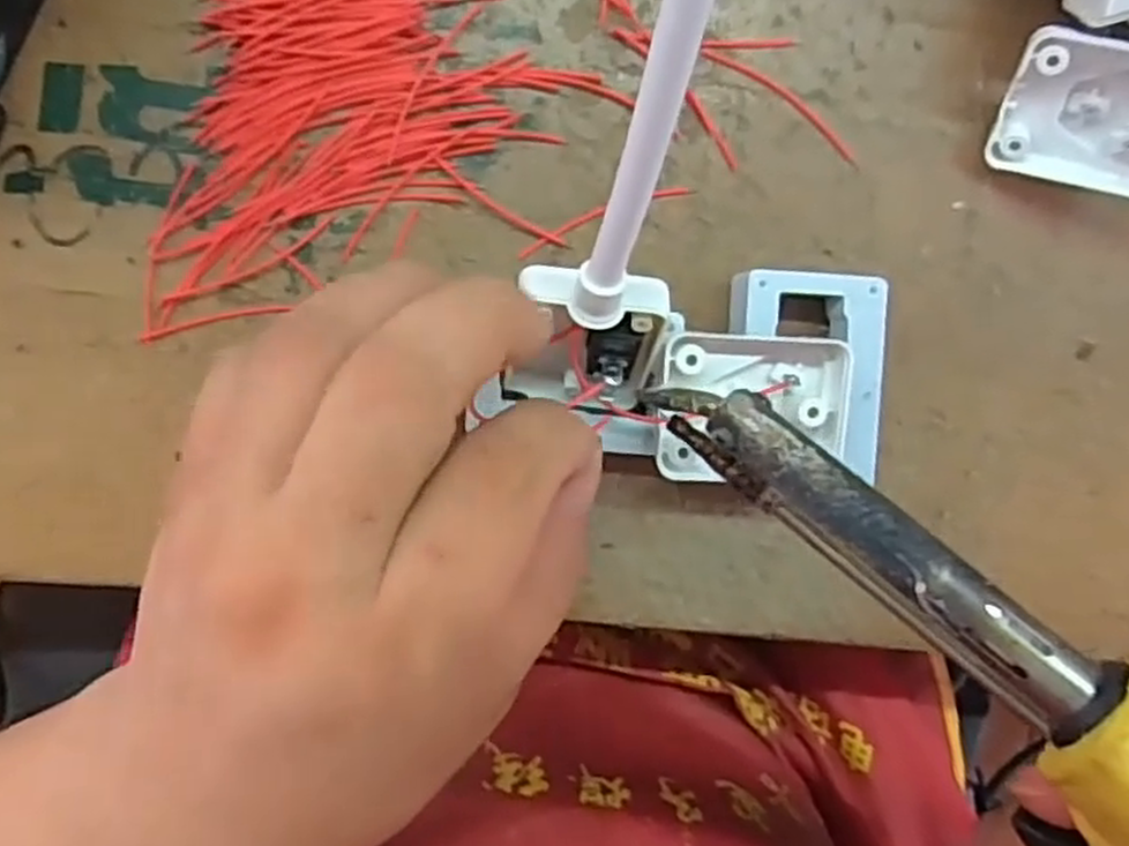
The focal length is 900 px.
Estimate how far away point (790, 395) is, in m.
0.228
